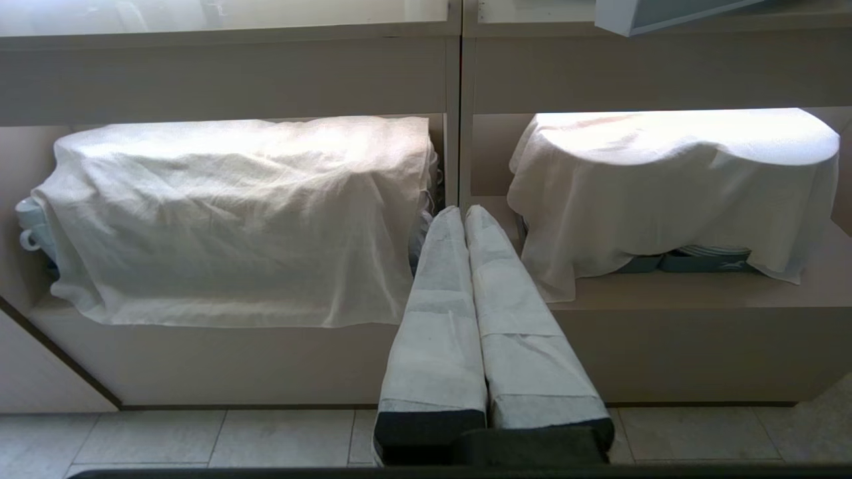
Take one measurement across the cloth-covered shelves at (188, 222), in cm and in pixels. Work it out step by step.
Actual size ≈ 69.4 cm
Edge pixels: (47, 222), (417, 222)
Apparent size = 417 - 47 = 370 px
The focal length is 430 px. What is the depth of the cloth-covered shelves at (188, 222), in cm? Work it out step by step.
Depth = focal length · actual size / apparent size = 430 · 69.4 / 370 = 80.7 cm
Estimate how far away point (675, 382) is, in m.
1.006
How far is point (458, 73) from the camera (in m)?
0.509
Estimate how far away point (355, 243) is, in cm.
79.4
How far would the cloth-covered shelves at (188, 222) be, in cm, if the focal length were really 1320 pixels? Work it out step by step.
Depth = focal length · actual size / apparent size = 1320 · 69.4 / 370 = 247.6 cm
